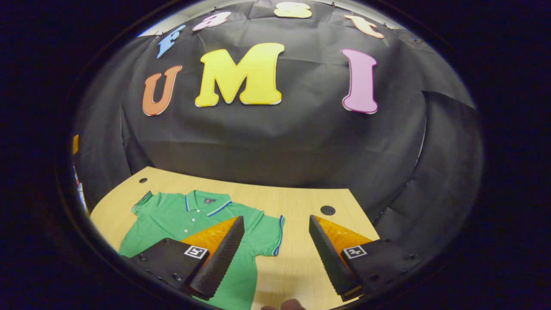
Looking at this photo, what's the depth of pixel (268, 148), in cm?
49.8 centimetres

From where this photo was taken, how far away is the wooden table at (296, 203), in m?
0.463 metres

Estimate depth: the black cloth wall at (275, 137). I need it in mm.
478 millimetres

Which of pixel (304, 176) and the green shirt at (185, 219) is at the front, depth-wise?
The green shirt at (185, 219)

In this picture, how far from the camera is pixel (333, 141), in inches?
18.2 inches

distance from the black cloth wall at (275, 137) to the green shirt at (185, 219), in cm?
43.6 centimetres

